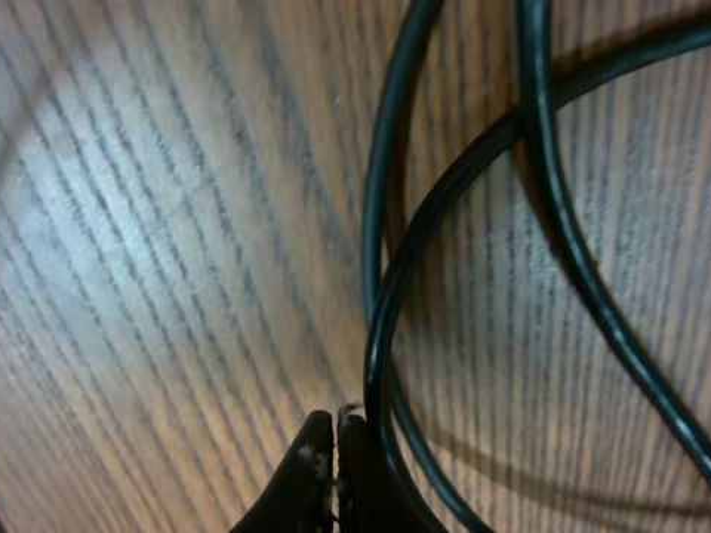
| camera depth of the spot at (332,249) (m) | 0.099 |
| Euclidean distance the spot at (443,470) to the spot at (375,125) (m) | 0.088 |
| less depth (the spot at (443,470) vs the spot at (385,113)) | spot at (385,113) |
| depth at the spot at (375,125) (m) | 0.087 |
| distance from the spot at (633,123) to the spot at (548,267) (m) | 0.030 |
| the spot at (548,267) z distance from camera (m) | 0.097 |
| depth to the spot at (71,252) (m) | 0.102 |
